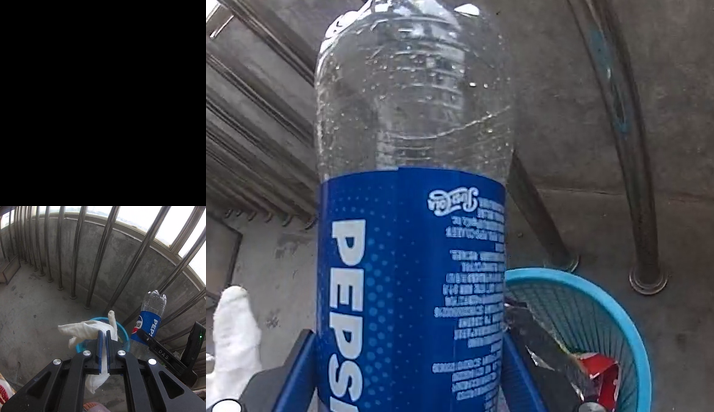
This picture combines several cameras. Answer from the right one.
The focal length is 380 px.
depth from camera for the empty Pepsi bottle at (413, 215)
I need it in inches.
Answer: Approximately 3.3 inches.
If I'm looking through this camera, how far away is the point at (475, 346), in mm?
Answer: The camera is 87 millimetres from the point at (475, 346).
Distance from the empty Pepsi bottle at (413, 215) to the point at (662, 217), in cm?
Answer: Roughly 56.0 centimetres in a straight line.
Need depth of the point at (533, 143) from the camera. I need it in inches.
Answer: Estimated at 22.6 inches.
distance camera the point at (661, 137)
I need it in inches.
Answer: Its depth is about 17.2 inches.
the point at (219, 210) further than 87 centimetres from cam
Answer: Yes.
